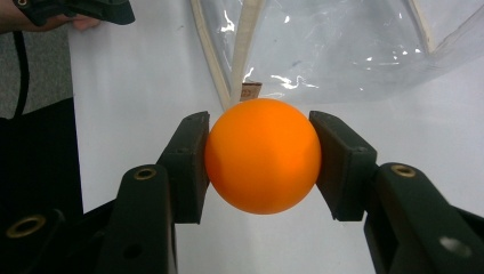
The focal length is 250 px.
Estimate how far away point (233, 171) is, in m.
0.086
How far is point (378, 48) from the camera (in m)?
0.277
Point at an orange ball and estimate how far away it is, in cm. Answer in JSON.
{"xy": [263, 147], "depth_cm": 8.4}
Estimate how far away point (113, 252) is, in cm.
4.9
